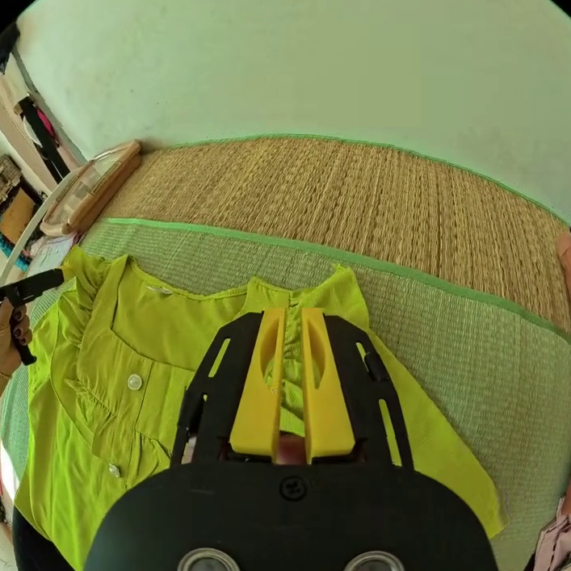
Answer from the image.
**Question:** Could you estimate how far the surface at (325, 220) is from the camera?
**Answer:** About 372 millimeters.

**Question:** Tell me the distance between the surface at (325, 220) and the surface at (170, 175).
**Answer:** About 483 millimeters.

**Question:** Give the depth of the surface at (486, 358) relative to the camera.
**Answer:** About 217 millimeters.

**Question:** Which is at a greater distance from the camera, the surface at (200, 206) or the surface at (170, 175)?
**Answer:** The surface at (170, 175).

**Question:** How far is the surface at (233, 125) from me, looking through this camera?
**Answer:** About 560 millimeters.

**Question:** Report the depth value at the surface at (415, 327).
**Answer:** About 263 millimeters.

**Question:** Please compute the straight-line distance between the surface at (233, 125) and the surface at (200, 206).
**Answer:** About 306 millimeters.

